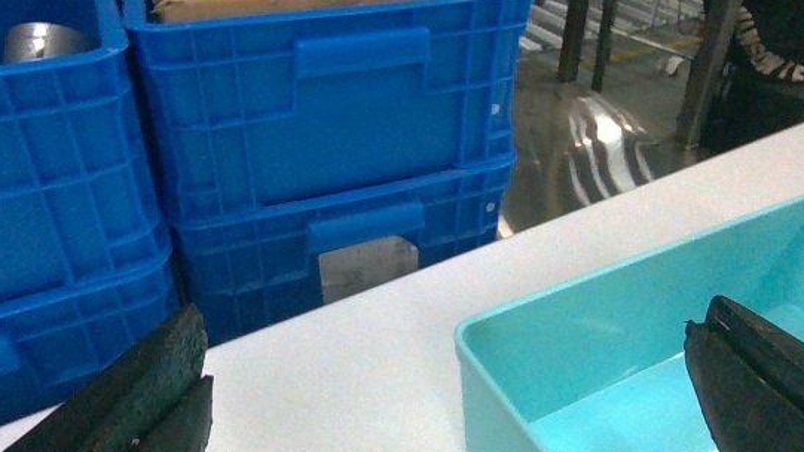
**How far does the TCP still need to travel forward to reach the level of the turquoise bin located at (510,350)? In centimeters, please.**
Approximately 16.1 cm.

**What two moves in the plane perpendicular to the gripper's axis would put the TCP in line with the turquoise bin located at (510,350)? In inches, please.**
Right 2.0 in; down 7.1 in.

